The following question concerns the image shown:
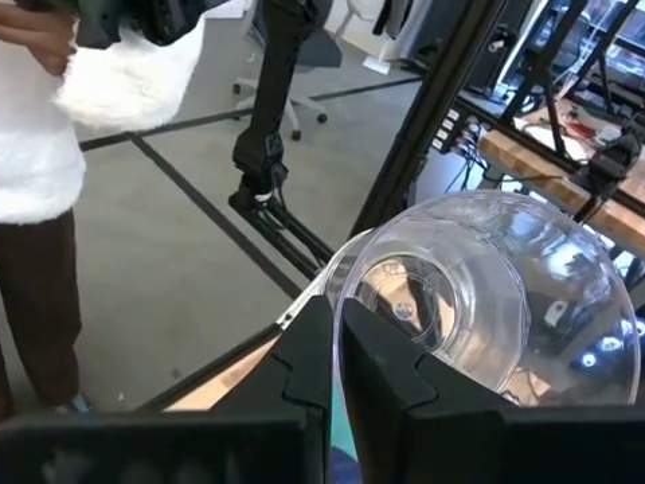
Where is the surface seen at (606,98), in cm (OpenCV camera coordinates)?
(137.1, -69.1, 215.9)

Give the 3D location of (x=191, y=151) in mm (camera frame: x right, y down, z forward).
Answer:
(-740, -510, 2434)

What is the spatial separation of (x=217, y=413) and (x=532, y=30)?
2111 millimetres

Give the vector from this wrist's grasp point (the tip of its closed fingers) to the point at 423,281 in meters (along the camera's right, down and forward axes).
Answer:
(0.029, -0.005, 0.041)

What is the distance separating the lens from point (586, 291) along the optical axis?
0.146 meters

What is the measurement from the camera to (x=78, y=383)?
4.078ft

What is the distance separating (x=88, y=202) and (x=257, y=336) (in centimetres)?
160.2

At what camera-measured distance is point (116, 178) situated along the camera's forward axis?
6.793 ft

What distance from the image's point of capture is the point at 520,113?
1.751 metres

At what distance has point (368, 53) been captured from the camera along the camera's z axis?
4780mm

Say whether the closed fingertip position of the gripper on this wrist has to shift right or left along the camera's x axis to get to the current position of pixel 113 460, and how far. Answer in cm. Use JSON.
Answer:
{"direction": "left", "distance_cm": 2.2}

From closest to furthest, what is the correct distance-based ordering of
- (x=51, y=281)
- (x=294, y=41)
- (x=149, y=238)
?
(x=294, y=41), (x=51, y=281), (x=149, y=238)

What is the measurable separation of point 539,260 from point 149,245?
1.865 meters

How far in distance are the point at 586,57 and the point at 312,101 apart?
178.7 centimetres

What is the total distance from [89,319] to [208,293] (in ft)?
1.457

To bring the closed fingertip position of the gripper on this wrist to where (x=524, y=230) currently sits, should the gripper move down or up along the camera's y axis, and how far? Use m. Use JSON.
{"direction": "up", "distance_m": 0.022}

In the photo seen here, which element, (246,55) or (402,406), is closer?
(402,406)

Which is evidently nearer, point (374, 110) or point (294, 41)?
point (294, 41)

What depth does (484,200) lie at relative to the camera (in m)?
0.145

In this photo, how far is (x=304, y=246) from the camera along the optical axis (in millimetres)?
819

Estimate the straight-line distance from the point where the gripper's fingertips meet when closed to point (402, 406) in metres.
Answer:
0.048

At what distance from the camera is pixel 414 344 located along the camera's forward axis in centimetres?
8.0

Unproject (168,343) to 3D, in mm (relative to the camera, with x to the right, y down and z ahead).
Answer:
(-547, 360, 1529)

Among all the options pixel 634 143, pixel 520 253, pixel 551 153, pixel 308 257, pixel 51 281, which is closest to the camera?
pixel 520 253

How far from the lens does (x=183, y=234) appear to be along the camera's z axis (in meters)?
1.942

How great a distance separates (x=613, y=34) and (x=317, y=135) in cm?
173.8

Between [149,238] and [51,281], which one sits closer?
[51,281]
